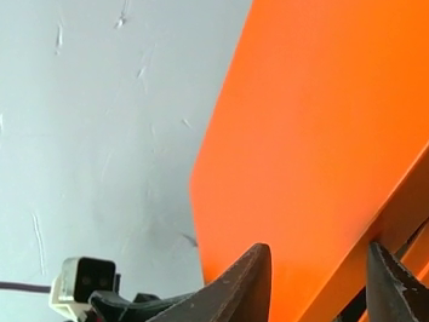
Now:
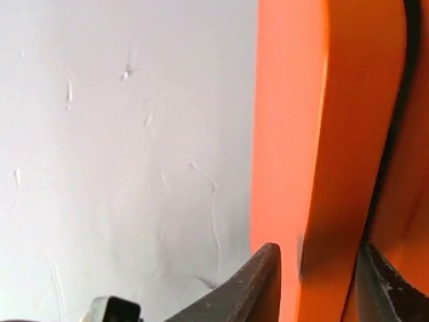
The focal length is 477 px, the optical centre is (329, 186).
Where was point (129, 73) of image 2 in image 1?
[123, 21]
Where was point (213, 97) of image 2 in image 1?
[210, 53]
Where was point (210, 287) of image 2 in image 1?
[194, 248]
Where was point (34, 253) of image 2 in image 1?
[15, 203]
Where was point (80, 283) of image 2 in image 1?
[63, 236]
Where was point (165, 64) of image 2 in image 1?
[162, 15]
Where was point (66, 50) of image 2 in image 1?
out of view
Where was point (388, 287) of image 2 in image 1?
on the gripper
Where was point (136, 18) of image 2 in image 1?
out of view
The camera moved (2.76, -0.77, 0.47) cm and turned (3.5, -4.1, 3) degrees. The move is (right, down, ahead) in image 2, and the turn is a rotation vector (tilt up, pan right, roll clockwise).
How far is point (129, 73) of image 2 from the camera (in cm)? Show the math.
In image 1: (123, 21)
Lens distortion: small
Corrected for the turn = (123, 21) rotated by (-3.5, 4.1, -3) degrees = (158, 67)
Shift in x = 158 − 129 = 29 px
Pixels from centre = 158 − 329 = -171 px
Depth = (focal length × move right − pixels from centre × move ahead) / shift = (477 × 2.76 − (-171) × 0.47) / 29 = (1316.52 − (-80.37)) / 29 = 1396.89 / 29 = 48.2 cm
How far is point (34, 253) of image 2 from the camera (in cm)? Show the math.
In image 1: (15, 203)
Lens distortion: small
Corrected for the turn = (15, 203) rotated by (-3.5, 4.1, -3) degrees = (62, 246)
Shift in x = 62 − 34 = 28 px
Pixels from centre = 62 − 329 = -267 px
Depth = (focal length × move right − pixels from centre × move ahead) / shift = (477 × 2.76 − (-267) × 0.47) / 28 = (1316.52 − (-125.49)) / 28 = 1442.01 / 28 = 51.5 cm
